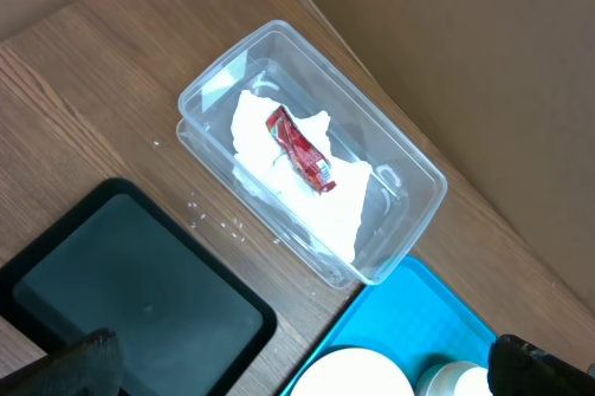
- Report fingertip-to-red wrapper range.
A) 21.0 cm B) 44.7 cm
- B)
